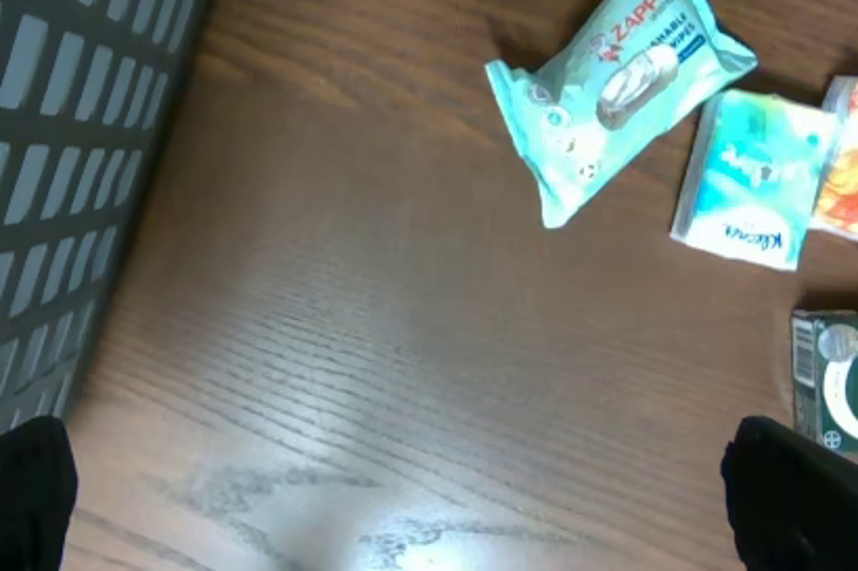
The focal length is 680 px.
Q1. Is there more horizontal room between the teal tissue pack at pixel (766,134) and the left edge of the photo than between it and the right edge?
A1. Yes.

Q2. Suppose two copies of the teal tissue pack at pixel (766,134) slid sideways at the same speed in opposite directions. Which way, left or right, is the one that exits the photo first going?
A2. Right.

